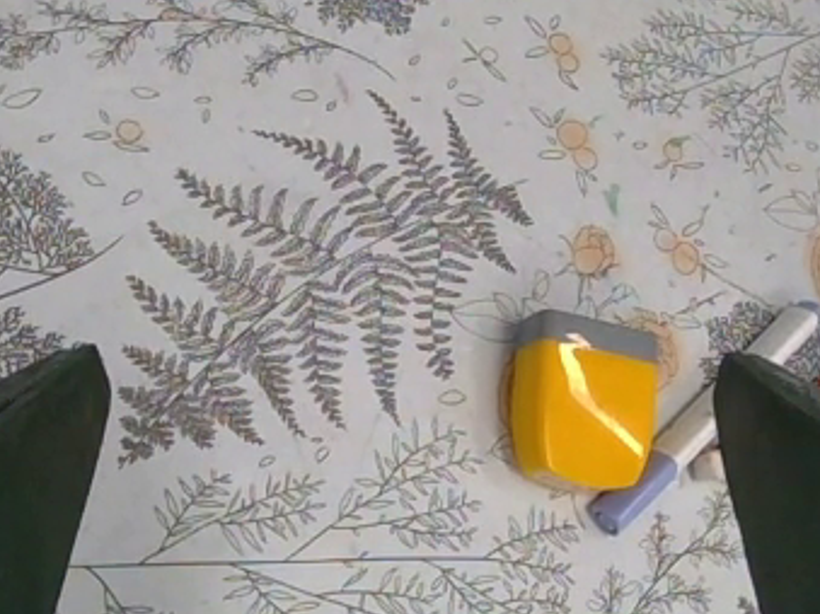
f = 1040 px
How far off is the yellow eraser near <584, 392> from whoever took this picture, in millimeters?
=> 321 millimeters
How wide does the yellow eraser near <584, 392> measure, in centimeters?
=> 4.5 centimeters
